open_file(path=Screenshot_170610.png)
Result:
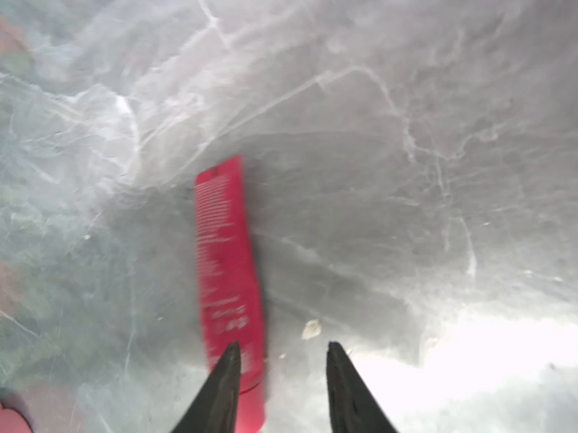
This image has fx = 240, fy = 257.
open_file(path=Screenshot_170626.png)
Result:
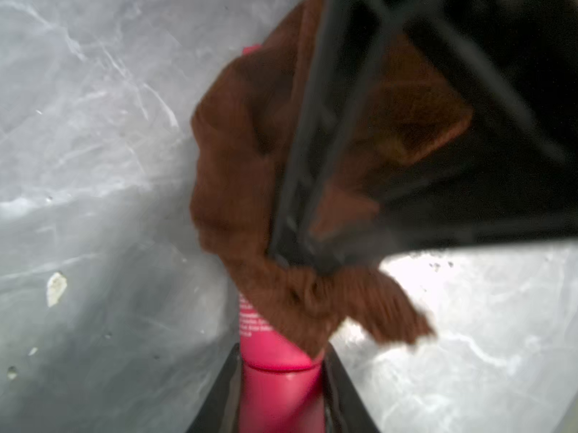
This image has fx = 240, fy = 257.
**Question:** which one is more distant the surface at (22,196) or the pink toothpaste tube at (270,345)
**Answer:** The surface at (22,196).

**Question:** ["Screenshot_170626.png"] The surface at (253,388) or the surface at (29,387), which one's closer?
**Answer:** The surface at (253,388).

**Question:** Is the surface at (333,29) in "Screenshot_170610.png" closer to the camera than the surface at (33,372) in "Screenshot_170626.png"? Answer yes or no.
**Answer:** No.

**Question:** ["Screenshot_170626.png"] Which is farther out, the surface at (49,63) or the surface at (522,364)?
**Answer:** The surface at (49,63).

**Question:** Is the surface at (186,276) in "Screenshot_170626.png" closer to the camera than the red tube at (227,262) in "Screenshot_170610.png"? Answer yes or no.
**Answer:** Yes.

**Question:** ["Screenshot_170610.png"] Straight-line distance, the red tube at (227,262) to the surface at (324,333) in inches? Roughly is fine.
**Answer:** Approximately 3 inches.

